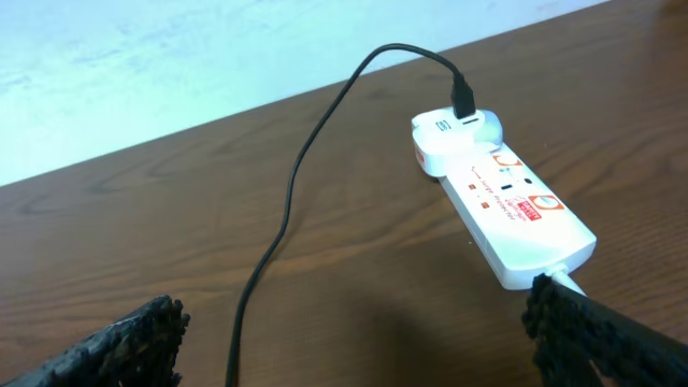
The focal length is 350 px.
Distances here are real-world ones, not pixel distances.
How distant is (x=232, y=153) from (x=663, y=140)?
0.454 m

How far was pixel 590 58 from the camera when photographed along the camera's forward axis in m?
0.421

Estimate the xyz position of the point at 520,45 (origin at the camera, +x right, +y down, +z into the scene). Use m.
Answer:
(0.257, -0.208, 0.493)

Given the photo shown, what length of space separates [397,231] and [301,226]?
0.298 ft

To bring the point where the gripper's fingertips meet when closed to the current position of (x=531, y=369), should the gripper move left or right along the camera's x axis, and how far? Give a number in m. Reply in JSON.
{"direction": "right", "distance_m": 0.046}

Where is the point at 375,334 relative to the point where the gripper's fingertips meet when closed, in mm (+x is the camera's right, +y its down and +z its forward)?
(23, 60, 136)

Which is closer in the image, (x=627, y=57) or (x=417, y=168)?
(x=417, y=168)

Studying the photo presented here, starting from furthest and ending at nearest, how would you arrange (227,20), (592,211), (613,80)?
(227,20) > (613,80) > (592,211)

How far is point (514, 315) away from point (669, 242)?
0.116 metres

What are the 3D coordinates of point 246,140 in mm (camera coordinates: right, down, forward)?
(-131, -72, 486)

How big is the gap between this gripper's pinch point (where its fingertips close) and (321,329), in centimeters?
16.1

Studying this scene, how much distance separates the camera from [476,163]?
0.287 meters

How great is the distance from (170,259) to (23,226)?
29.3cm

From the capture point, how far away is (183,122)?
561 mm

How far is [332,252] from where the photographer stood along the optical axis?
0.294 m

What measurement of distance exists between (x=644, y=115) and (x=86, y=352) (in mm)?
435

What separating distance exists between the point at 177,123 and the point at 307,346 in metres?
0.458

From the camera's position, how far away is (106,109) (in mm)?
534

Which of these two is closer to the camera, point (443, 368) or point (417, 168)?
point (443, 368)

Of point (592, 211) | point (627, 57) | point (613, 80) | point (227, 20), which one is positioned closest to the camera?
point (592, 211)

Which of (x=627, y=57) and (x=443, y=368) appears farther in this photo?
(x=627, y=57)

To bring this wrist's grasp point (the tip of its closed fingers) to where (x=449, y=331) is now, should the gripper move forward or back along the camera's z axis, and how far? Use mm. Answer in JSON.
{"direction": "forward", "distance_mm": 125}

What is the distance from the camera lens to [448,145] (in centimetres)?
27.4

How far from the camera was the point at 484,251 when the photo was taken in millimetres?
248

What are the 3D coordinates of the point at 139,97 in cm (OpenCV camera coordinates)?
(-30.8, -14.4, 52.9)

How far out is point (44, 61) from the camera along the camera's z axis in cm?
48.4

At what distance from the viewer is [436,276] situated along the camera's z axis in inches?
9.88
